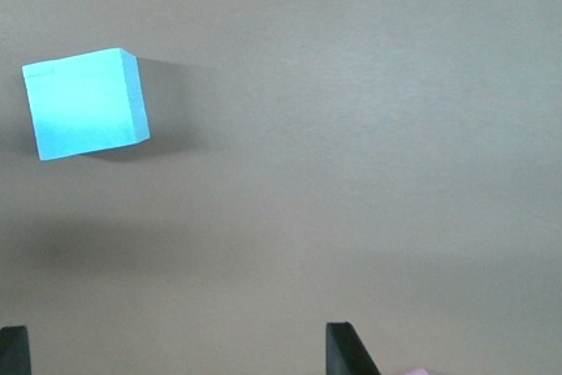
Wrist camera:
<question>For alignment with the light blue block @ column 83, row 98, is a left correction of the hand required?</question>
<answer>yes</answer>
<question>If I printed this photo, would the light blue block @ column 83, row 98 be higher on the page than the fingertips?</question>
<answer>yes</answer>
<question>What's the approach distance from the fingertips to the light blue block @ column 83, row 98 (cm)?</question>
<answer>14.5</answer>
